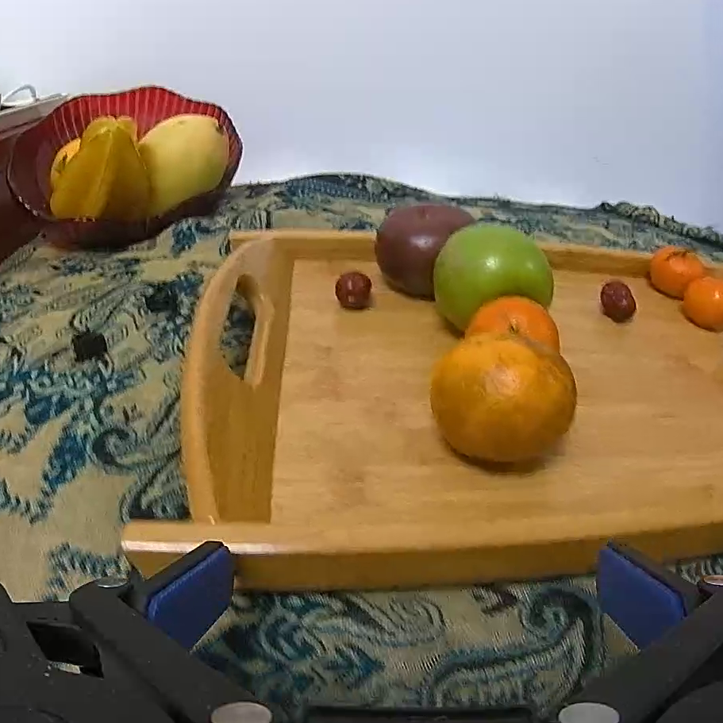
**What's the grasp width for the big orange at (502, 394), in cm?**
5.1 centimetres

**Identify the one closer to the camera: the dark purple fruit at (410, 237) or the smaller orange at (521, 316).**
the smaller orange

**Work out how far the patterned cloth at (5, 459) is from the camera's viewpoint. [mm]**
209 millimetres

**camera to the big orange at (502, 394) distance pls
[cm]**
19.3 centimetres

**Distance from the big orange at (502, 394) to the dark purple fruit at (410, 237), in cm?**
15.3 centimetres

